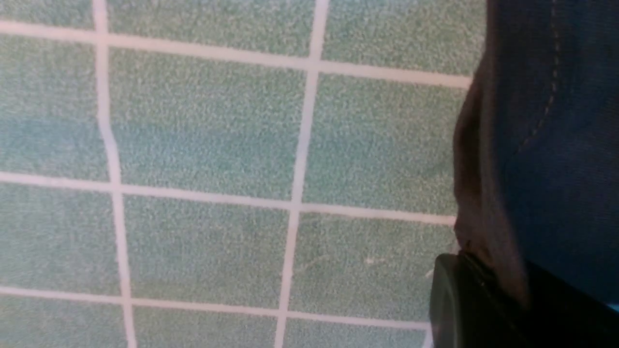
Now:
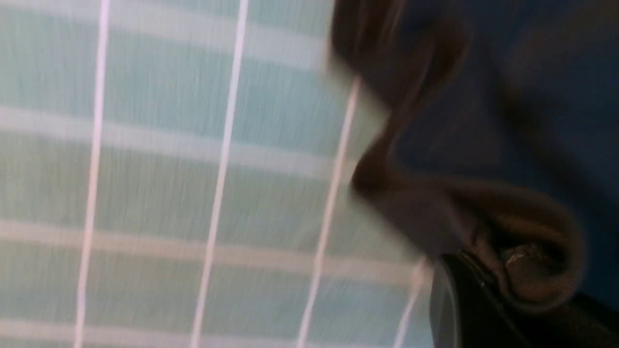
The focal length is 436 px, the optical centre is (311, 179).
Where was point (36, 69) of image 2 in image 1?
out of view
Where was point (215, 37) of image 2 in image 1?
out of view
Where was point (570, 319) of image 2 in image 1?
on the gripper
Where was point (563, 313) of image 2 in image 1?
on the gripper
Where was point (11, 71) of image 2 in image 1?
out of view
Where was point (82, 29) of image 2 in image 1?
out of view
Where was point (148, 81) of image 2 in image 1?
out of view
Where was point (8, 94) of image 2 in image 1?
out of view
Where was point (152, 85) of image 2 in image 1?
out of view
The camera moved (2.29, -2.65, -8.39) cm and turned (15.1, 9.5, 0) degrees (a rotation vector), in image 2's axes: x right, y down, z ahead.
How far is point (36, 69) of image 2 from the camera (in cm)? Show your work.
Match in image 1: out of view, so can't triangulate
Depth by eye ≈ 15.9 cm
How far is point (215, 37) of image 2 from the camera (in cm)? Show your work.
Match in image 1: out of view, so can't triangulate
Depth by eye ≈ 16.7 cm
